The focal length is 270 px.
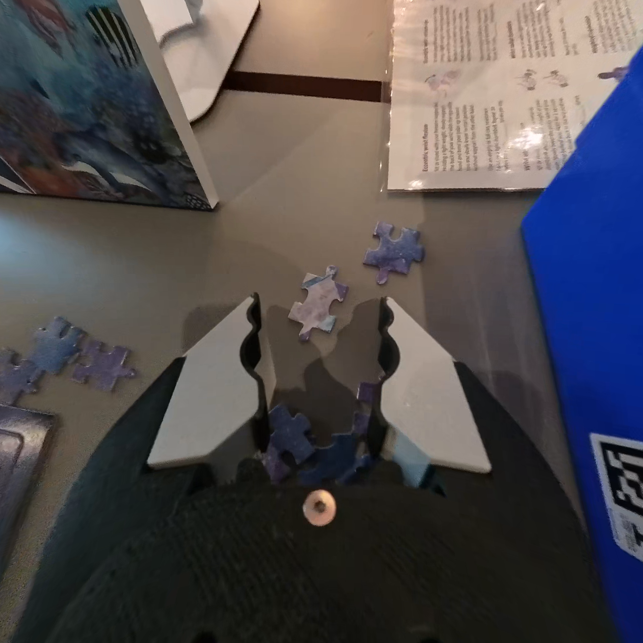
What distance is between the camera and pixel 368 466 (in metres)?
0.136

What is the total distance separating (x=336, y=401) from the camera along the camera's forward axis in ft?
0.481

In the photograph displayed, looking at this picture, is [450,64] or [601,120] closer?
[601,120]

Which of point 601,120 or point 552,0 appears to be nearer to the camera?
point 601,120

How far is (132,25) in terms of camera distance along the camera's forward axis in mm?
114

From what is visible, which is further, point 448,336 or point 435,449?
point 448,336

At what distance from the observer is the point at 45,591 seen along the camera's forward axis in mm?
43

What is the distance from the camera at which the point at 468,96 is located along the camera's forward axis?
0.611 feet

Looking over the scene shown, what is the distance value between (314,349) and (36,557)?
0.608 ft

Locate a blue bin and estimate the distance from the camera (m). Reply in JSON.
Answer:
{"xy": [591, 313], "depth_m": 0.107}

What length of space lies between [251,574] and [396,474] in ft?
0.106

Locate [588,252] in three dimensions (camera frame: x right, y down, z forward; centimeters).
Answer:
(10.6, -2.7, 10.7)

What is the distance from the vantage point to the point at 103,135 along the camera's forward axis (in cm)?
15.8

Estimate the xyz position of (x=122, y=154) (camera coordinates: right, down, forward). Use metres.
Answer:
(-0.122, -0.102, 0.166)

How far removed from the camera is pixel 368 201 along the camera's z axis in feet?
0.581

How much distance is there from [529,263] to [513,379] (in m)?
0.067

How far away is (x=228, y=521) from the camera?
4.8cm

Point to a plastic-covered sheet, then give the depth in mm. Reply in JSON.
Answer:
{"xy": [487, 87], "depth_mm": 186}

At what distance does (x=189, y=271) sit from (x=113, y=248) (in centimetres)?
6.4
